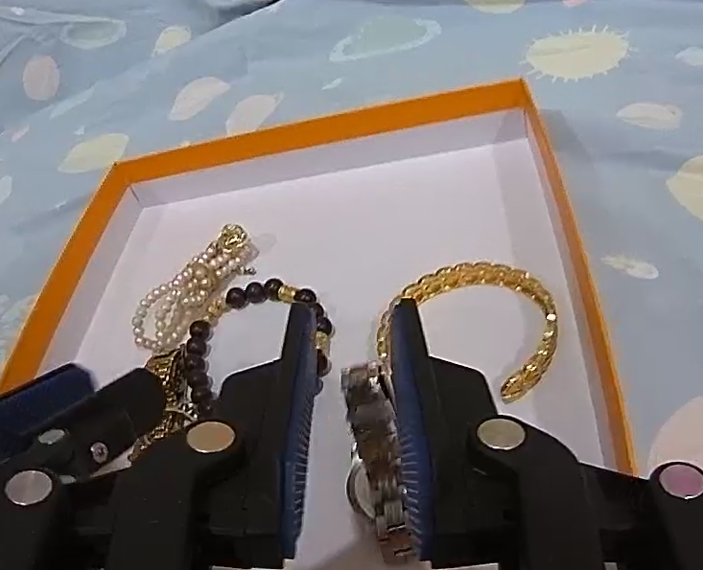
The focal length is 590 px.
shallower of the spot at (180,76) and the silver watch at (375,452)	the silver watch at (375,452)
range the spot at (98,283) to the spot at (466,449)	227 mm
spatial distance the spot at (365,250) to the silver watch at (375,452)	93 mm
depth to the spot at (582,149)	243 mm
